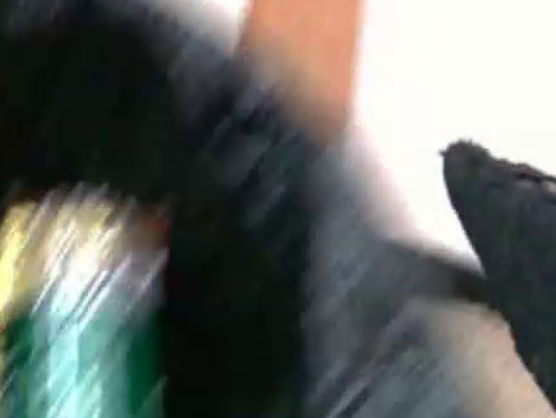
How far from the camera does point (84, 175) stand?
248mm

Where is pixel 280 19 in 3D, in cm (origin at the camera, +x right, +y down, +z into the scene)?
(0.0, -12.3, 54.1)

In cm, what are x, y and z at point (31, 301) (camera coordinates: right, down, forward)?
(-9.0, 2.6, 21.5)

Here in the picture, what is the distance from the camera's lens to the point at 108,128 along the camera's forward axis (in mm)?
241

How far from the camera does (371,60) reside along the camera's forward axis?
826 mm

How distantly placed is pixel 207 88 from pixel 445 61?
0.617 meters

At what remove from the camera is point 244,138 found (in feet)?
0.746

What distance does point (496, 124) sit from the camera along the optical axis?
2.604 ft

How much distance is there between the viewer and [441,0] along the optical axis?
2.547 ft

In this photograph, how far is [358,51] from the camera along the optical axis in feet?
2.657

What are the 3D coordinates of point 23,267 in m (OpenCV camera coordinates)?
(-0.097, 0.017, 0.223)

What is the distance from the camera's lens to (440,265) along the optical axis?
0.857 meters

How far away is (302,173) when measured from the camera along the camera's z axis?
0.723ft
